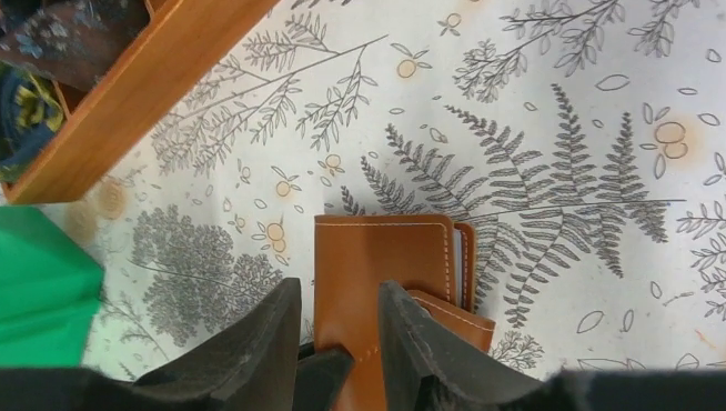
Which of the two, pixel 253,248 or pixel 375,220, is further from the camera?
pixel 253,248
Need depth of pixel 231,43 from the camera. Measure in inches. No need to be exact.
10 inches
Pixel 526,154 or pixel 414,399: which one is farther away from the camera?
pixel 526,154
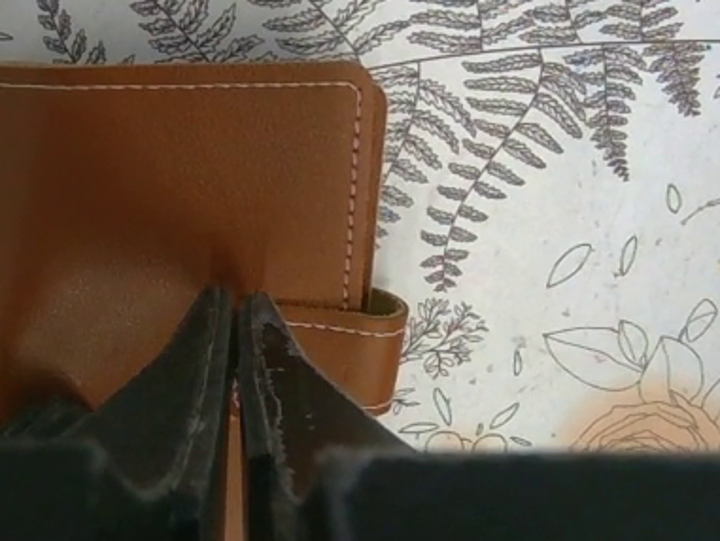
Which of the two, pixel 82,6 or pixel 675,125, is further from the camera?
pixel 675,125
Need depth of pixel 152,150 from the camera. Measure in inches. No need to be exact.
6 inches
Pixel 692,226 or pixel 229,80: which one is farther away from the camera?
pixel 692,226
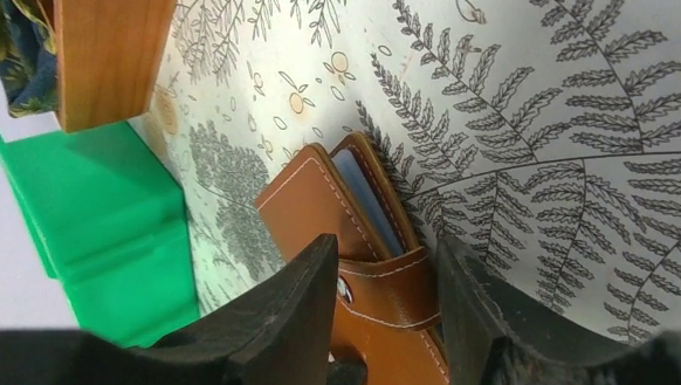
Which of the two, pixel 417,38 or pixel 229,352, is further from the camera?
pixel 417,38
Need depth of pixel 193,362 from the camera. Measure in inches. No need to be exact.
2 inches
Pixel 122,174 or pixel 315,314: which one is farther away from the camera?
pixel 122,174
